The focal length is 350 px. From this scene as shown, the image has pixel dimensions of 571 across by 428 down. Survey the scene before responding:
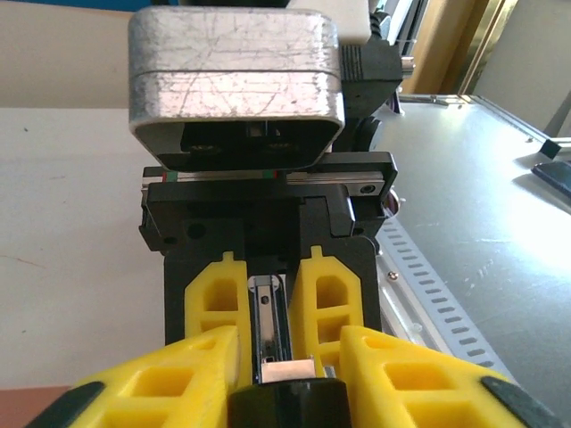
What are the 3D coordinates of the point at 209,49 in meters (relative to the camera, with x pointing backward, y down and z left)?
(-0.064, -0.030, 0.014)

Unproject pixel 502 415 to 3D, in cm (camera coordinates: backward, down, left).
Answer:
(-5.3, 3.1, -3.3)

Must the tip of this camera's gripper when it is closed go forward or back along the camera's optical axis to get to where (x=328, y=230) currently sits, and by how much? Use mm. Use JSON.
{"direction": "forward", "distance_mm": 26}

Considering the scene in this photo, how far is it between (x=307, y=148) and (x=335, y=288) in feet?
0.173

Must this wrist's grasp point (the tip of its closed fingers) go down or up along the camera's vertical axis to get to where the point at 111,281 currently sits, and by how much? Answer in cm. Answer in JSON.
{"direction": "down", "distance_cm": 2.4}

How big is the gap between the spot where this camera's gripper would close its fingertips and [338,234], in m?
0.041

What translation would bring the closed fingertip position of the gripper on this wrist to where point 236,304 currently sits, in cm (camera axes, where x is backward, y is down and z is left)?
(-2.1, -0.5, 1.8)

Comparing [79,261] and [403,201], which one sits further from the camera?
[403,201]

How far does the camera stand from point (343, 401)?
7.5 centimetres

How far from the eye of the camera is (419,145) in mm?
586

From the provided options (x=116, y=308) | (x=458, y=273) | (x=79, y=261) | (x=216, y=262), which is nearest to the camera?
(x=216, y=262)

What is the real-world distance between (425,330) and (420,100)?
1.955 ft

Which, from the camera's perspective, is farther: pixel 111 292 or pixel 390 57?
pixel 111 292

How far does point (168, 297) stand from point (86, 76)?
0.578m

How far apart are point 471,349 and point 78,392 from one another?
0.319 m

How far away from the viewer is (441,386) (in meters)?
0.064

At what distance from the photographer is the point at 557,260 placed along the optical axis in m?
0.406

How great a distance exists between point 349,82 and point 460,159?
568mm

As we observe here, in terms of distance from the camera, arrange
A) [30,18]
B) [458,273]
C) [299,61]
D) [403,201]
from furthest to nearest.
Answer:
[30,18] > [403,201] > [458,273] > [299,61]

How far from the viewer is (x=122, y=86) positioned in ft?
1.888

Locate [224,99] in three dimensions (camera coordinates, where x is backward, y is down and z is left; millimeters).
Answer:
(-63, -21, 11)

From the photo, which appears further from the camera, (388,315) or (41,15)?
(41,15)

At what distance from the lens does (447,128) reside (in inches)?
25.89

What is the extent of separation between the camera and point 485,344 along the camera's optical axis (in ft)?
0.997

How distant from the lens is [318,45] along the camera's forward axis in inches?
2.65

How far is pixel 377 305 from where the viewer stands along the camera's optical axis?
0.115 meters

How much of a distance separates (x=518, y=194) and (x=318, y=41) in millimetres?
554
